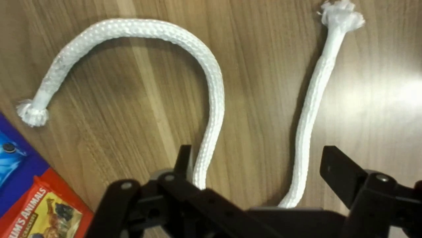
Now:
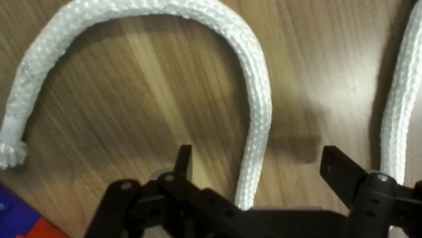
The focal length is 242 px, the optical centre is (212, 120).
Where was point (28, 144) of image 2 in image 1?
[50, 112]
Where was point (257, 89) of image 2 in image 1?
[215, 96]
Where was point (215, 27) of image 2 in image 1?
[191, 53]
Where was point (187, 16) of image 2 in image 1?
[174, 43]
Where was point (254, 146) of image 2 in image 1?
[210, 134]
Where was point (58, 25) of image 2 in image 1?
[88, 36]
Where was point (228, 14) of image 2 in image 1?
[200, 46]
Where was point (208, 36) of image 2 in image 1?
[187, 56]
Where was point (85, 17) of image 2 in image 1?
[107, 34]
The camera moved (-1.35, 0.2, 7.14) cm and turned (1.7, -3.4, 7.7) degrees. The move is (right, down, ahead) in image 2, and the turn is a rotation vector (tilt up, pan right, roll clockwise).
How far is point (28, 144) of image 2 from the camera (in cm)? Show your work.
Same point in image 1: (50, 112)
Lens distortion: small
Without the rotation = (50, 112) rotated by (-1.7, 3.4, -7.7) degrees = (71, 139)
Shift in x = 71 − 28 = 43 px
Pixels from centre = 71 − 212 = -141 px
Depth = (focal length × move right − pixels from centre × move ahead) / shift = (242 × (-1.35) − (-141) × 7.14) / 43 = (-326.7 − (-1006.74)) / 43 = 680.04 / 43 = 15.8 cm
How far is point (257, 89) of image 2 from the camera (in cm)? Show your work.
Same point in image 1: (215, 96)
Lens distortion: small
Without the rotation = (215, 96) rotated by (-1.7, 3.4, -7.7) degrees = (227, 102)
Shift in x = 227 − 257 = -30 px
Pixels from centre = 227 − 212 = 15 px
Depth = (focal length × move right − pixels from centre × move ahead) / shift = (242 × (-1.35) − 15 × 7.14) / (-30) = (-326.7 − 107.1) / (-30) = -433.8 / (-30) = 14.5 cm
